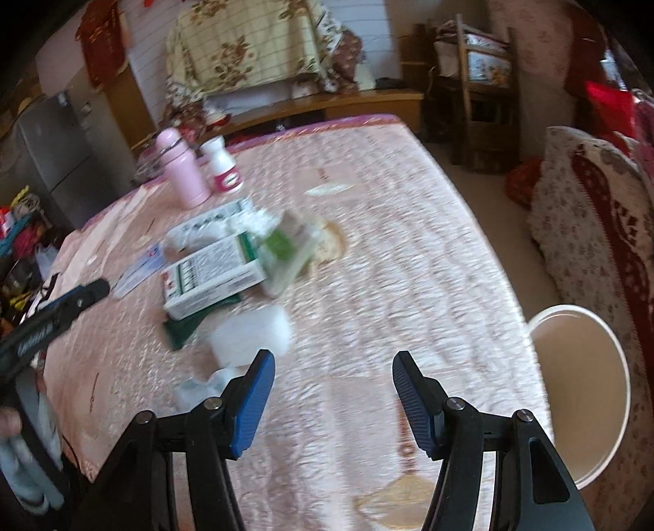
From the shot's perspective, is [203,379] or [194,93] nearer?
[203,379]

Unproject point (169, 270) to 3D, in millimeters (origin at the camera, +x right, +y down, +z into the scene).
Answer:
(-166, -18, 220)

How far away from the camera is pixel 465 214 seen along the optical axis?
10.76 inches

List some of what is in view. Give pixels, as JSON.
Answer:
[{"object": "white bucket", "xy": [581, 392]}]

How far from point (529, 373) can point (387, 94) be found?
1.415 meters

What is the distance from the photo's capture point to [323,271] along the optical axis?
10.02 inches

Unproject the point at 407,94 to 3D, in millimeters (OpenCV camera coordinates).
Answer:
(410, -1041, 1004)

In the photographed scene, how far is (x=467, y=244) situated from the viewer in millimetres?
242

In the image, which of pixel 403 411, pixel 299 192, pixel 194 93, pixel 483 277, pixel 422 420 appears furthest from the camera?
pixel 194 93

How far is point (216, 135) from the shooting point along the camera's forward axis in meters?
1.168

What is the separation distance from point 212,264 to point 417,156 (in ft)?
1.244

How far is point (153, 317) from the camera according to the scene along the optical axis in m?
0.262

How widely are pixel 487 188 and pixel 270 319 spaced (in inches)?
50.48

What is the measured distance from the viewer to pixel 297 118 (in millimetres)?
1200

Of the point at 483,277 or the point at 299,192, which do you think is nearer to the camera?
the point at 483,277

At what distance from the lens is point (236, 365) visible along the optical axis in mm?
182

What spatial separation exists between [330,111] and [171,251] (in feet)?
3.957

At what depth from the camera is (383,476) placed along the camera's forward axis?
0.132 meters
